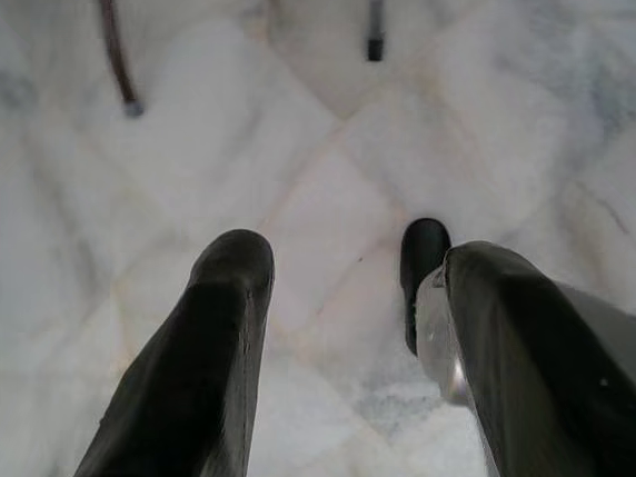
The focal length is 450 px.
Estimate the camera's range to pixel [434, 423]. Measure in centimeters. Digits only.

63.2

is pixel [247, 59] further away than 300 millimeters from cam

Yes

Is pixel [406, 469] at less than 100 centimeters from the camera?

Yes

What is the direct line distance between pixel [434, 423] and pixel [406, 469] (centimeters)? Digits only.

8.0

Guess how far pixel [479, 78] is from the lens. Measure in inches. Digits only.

24.3

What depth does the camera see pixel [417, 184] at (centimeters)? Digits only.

63.1

